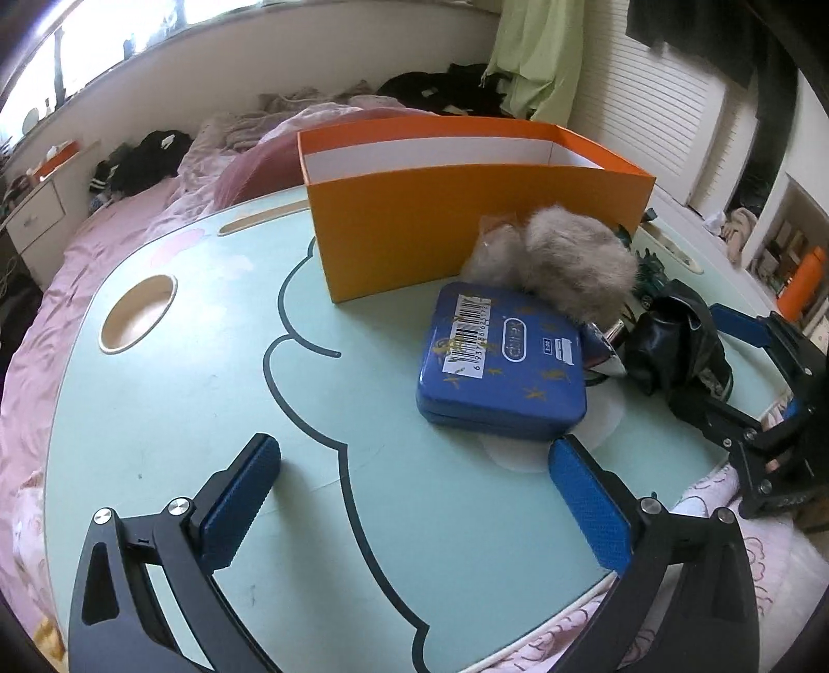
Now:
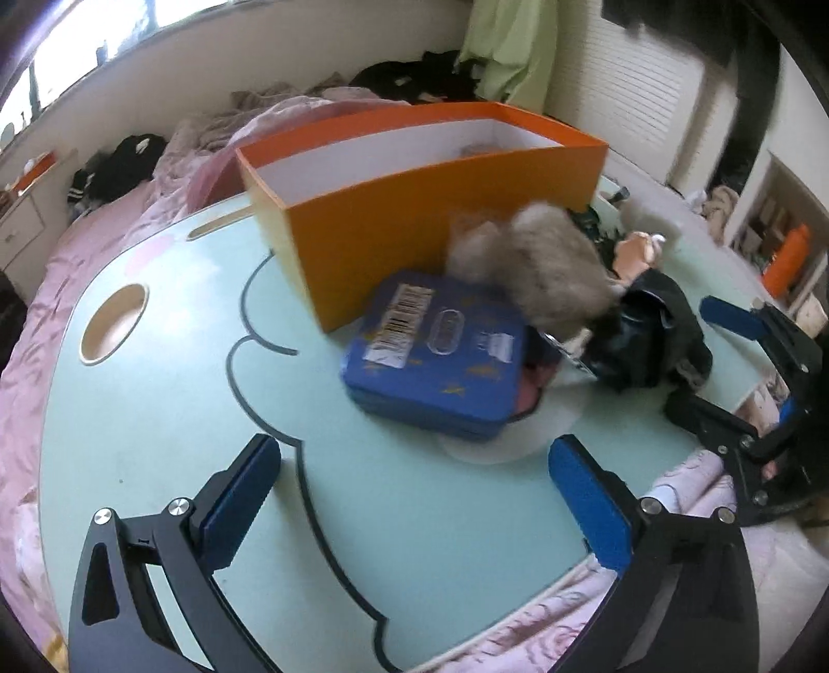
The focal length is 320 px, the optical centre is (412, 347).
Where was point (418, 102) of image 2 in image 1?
[445, 113]
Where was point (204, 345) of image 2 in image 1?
[239, 341]
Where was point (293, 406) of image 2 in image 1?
[337, 409]
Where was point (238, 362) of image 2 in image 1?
[276, 361]
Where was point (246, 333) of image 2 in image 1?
[285, 331]
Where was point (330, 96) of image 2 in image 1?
[358, 104]
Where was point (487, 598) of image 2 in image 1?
[529, 605]
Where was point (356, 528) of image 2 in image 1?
[402, 535]
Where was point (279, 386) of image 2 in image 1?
[321, 388]
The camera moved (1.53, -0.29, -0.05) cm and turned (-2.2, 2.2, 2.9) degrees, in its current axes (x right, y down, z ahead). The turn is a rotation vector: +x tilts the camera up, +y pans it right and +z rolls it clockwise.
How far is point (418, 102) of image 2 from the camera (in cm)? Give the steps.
In image 1: (445, 113)
Lens distortion: too large to triangulate
Depth ≈ 93.5 cm
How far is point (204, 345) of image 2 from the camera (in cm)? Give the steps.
In image 1: (239, 341)
Lens distortion: too large to triangulate
Depth ≈ 14.3 cm
